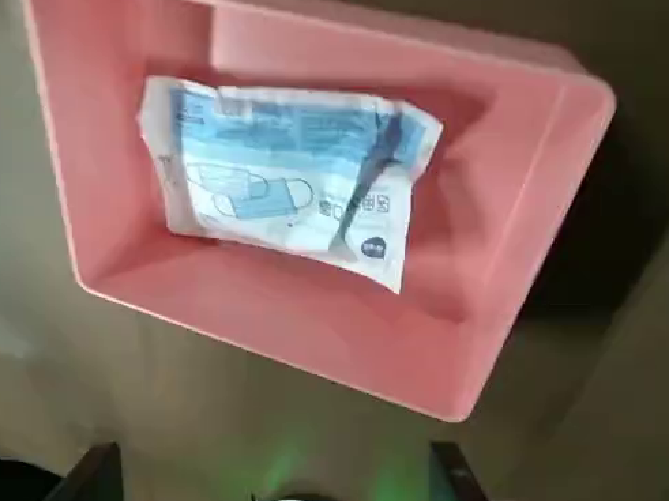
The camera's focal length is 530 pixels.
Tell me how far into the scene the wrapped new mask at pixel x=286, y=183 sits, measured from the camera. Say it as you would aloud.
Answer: forty centimetres
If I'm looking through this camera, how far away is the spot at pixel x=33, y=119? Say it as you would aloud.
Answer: forty-eight centimetres
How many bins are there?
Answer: One
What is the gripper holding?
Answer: Nothing
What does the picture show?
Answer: A pink plastic bin on a dull brownish surface, with a crinkled white and blue packet picturing face masks lying inside it.
